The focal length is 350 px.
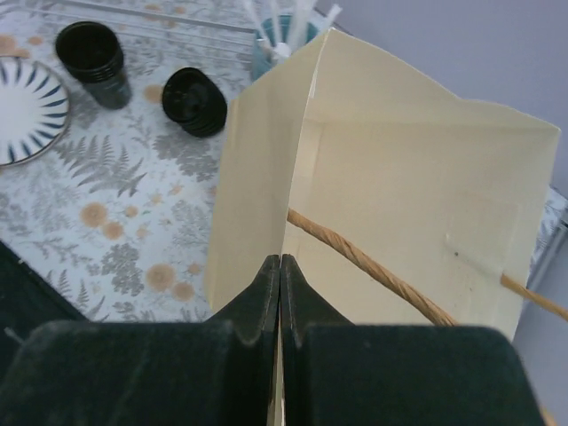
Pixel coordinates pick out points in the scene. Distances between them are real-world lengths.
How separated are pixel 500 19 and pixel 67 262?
770mm

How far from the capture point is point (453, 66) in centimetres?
64.5

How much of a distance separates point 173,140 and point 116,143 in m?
0.094

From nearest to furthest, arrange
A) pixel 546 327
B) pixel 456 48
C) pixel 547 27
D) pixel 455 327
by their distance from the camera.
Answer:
1. pixel 455 327
2. pixel 547 27
3. pixel 546 327
4. pixel 456 48

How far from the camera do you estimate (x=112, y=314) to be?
514mm

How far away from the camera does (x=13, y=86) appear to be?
1.914 feet

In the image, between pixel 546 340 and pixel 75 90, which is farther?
pixel 75 90

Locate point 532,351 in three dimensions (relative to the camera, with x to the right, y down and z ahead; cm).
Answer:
(39.9, 21.7, 55.4)

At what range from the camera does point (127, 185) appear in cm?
57.0

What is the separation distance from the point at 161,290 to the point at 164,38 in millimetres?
471

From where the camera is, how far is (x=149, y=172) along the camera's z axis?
0.581 m

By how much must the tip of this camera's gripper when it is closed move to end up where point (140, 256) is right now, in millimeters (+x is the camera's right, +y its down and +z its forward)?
(-222, 43, 392)

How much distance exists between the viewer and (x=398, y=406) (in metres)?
0.029

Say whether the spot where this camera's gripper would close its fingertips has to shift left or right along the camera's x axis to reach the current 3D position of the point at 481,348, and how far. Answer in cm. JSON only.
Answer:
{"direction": "right", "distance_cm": 2.0}

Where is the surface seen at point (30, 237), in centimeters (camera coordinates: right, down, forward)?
(-38.8, 3.1, 52.8)

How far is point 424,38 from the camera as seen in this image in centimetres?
64.1

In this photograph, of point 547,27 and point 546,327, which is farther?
point 546,327

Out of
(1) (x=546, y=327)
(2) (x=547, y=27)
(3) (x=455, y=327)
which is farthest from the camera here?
(1) (x=546, y=327)

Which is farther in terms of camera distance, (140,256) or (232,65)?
(232,65)

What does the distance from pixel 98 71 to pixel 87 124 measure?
12.9cm

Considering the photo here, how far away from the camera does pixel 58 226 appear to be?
53.8 cm

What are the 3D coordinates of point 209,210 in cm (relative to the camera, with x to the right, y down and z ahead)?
(-12.3, -1.0, 57.6)

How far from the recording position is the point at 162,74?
635 mm

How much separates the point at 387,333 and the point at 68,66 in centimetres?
60.7

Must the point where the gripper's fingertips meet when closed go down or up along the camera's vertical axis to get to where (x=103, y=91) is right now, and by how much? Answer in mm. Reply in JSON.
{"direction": "up", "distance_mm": 214}

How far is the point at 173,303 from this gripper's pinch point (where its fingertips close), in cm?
43.0

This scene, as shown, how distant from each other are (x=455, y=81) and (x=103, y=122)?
65.2 centimetres
